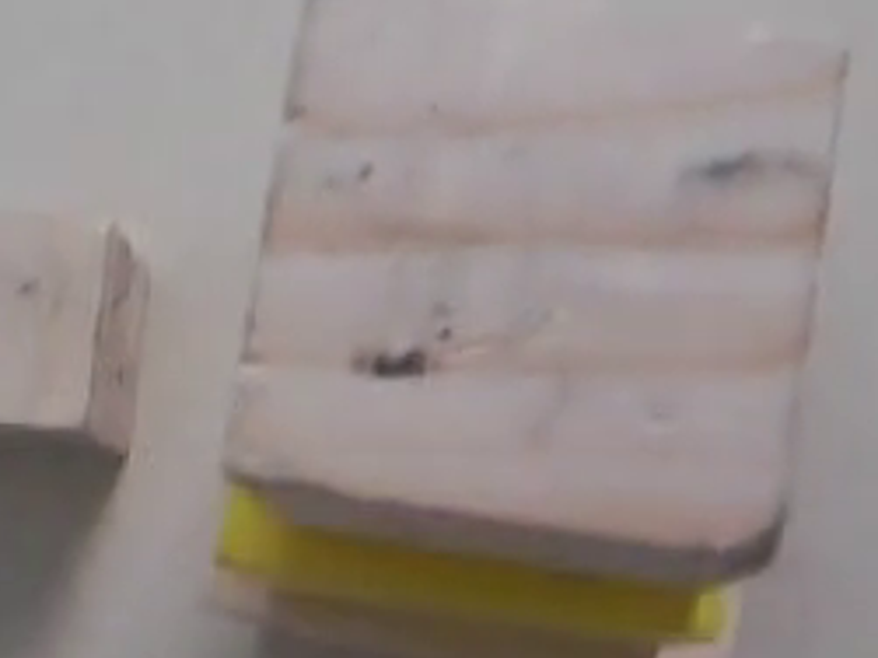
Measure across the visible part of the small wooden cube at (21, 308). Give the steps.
Real size ≈ 3.9 cm
Edges: (6, 427), (34, 216)
Size in the image = √((34 - 6)² + (427 - 216)²) = 213 px
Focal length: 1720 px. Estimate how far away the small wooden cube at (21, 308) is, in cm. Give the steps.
Depth = focal length × real size / size in the image = 1720 × 3.9 / 213 = 31.5 cm
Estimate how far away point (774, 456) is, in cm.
15.1
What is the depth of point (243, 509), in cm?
20.2
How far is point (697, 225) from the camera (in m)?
0.155
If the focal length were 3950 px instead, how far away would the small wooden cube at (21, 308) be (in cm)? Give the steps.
Depth = focal length × real size / size in the image = 3950 × 3.9 / 213 = 72.3 cm
